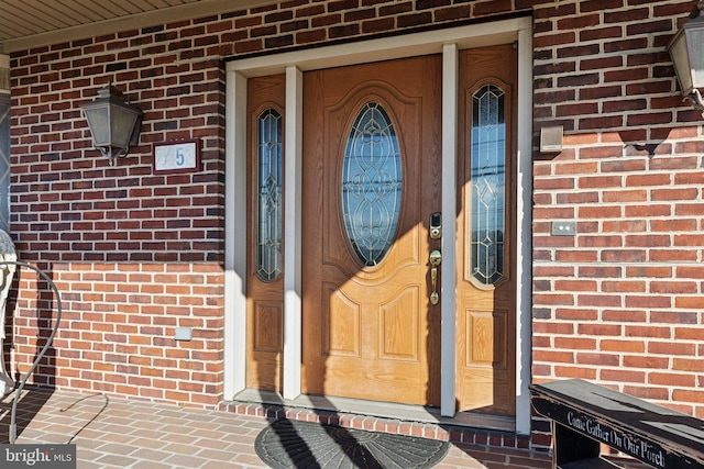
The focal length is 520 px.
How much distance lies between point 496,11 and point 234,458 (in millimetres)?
2748

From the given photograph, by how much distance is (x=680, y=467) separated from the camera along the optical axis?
60.0 inches

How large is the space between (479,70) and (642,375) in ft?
6.12

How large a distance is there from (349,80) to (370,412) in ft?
6.86

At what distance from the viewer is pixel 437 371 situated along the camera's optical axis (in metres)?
3.18

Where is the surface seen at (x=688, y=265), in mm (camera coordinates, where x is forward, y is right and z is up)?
(2512, 1616, -148)

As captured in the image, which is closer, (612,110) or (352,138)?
(612,110)

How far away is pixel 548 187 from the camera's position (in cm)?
272

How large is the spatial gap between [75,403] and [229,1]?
2.88 metres

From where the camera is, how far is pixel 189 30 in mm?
3488

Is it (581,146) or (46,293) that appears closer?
(581,146)

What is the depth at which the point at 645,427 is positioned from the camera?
5.46 feet

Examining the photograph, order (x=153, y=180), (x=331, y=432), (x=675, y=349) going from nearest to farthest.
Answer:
(x=675, y=349)
(x=331, y=432)
(x=153, y=180)

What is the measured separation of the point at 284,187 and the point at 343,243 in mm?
541

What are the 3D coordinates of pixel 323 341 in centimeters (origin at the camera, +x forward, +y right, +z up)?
(345, -19, -70)

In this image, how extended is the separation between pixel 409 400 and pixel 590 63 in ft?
7.12

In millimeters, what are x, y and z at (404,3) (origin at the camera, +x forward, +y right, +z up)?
(3014, 302, 1333)

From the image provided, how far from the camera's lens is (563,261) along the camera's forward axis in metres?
2.69

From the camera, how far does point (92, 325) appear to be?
374 cm

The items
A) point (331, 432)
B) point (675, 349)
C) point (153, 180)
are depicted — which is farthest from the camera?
point (153, 180)

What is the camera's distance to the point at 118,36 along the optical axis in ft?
12.0

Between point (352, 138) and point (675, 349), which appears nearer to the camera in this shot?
point (675, 349)

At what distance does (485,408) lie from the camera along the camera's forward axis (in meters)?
3.06
